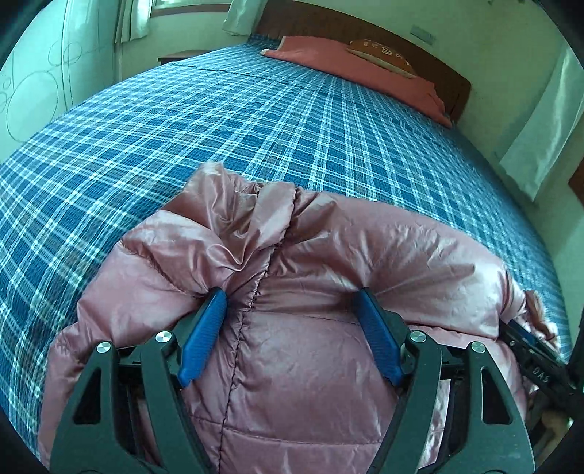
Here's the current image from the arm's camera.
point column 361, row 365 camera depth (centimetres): 9
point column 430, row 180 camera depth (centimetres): 31
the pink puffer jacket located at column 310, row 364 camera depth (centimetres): 9
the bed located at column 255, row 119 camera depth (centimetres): 28
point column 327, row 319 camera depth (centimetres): 11
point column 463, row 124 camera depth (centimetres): 107
